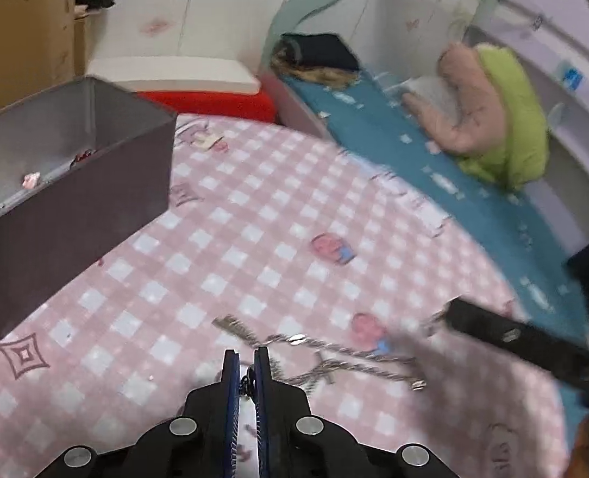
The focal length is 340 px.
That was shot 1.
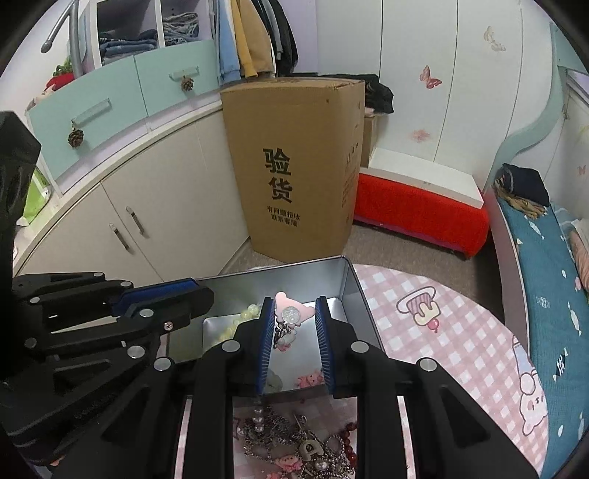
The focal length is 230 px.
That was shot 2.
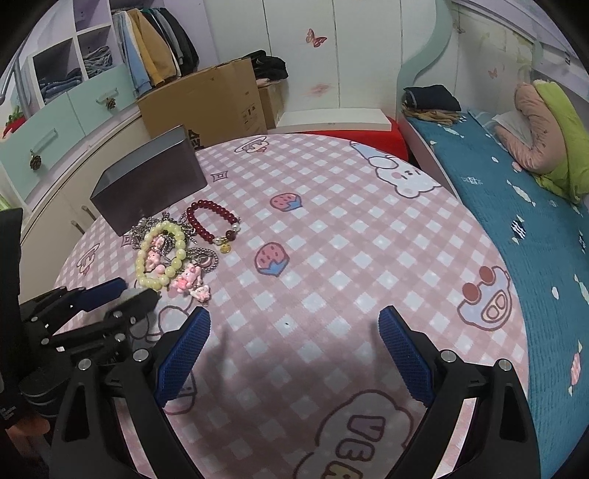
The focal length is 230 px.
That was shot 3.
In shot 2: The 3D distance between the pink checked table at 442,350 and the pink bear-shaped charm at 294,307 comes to 165 millimeters.
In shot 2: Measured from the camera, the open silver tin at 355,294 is 168 millimeters away.
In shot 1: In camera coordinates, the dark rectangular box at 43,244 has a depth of 121 millimeters.
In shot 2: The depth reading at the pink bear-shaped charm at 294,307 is 128 millimeters.
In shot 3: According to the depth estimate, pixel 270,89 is 1006 millimeters from the camera.
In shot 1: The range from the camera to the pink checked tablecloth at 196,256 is 191 millimeters.
